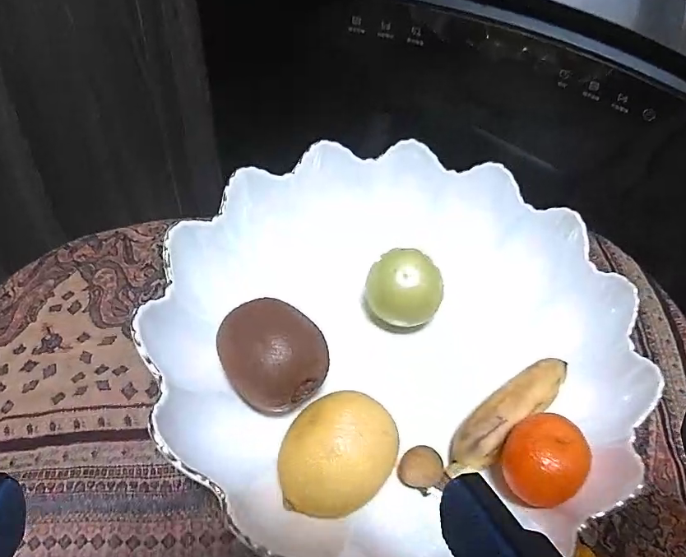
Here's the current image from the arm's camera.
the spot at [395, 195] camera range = 35.0 cm
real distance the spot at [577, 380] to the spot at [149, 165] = 49.4 cm
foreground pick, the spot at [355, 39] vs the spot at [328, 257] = The spot at [328, 257]
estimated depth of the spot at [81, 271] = 34.4 cm
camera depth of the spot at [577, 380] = 28.3 cm
